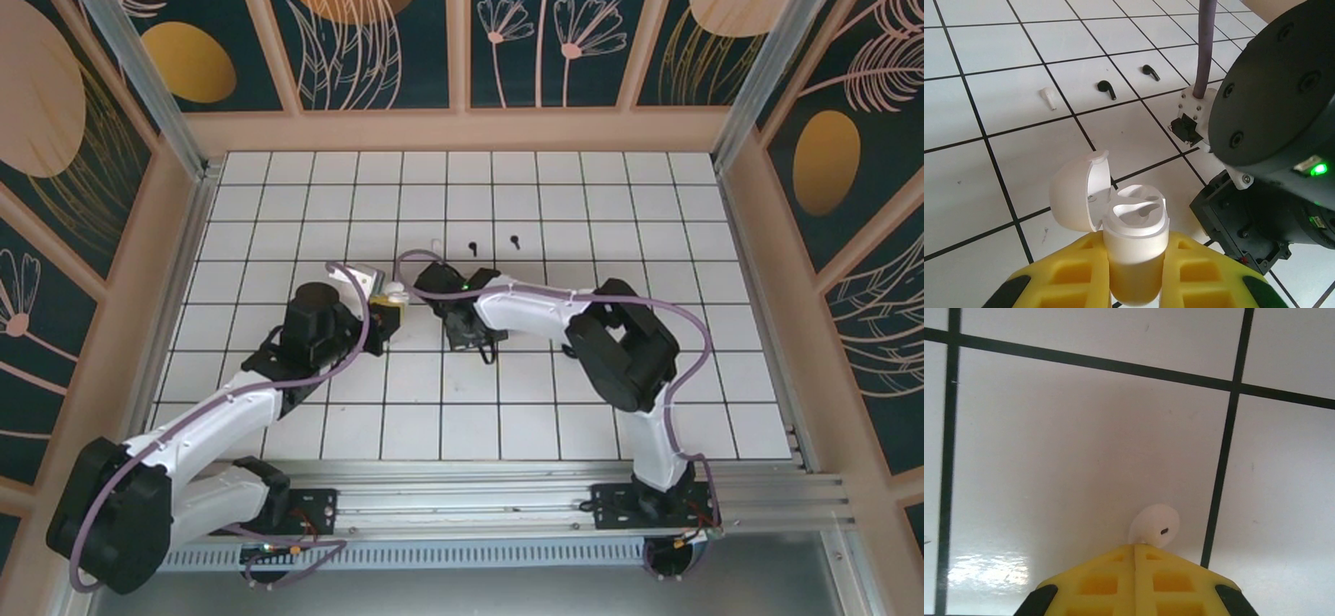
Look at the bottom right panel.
[request] Depth reading at the small white bud at pixel (1154, 525)?
A) 17 inches
B) 8 inches
C) 4 inches
[reply] C
